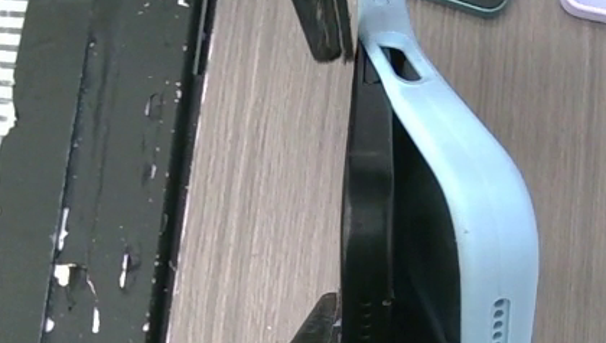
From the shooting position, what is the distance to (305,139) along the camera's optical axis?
1.222 feet

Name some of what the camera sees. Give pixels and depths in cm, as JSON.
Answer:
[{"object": "black phone", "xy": [367, 209], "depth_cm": 8.9}]

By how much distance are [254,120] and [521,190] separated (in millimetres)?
303

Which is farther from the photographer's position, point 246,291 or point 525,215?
point 246,291

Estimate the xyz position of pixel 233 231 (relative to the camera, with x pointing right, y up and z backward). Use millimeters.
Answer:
(-39, -35, -367)

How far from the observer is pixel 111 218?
378mm

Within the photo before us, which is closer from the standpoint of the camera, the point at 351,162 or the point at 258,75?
the point at 351,162

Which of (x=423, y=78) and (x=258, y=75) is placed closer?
(x=423, y=78)

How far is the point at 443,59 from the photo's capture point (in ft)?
1.22

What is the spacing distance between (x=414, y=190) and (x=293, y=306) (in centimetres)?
26.6

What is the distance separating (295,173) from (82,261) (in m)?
0.13

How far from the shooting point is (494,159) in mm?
87

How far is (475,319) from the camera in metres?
0.09

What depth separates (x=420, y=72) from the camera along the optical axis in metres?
0.12

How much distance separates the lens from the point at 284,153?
0.37m

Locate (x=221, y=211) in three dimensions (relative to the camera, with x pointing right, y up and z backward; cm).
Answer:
(-4.6, -2.4, -37.0)

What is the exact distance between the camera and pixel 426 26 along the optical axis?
37.7cm

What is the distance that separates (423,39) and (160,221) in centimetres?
18.8
